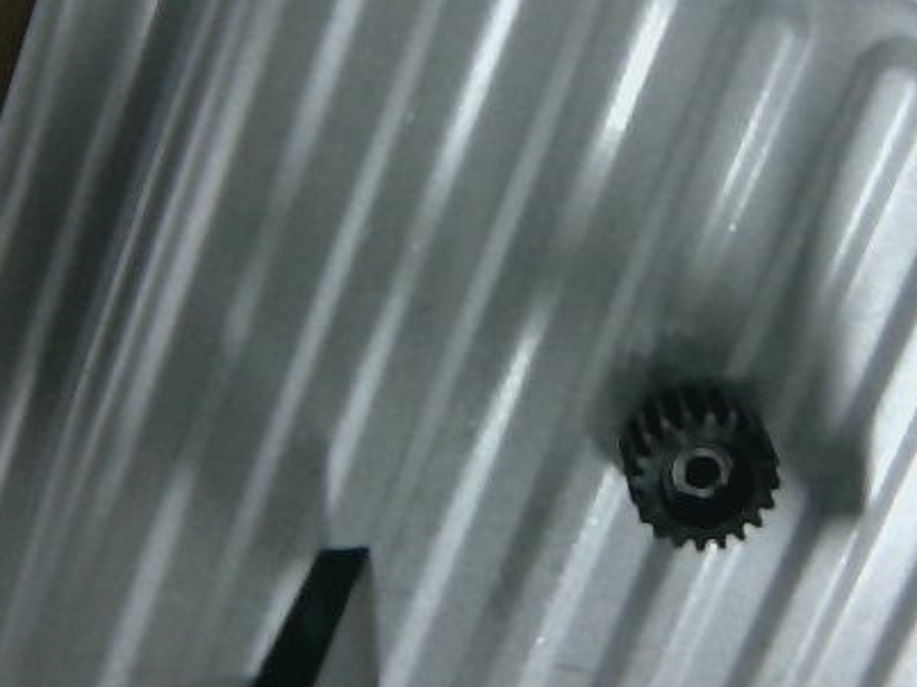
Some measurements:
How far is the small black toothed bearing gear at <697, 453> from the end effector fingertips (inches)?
Estimated at 0.9 inches.

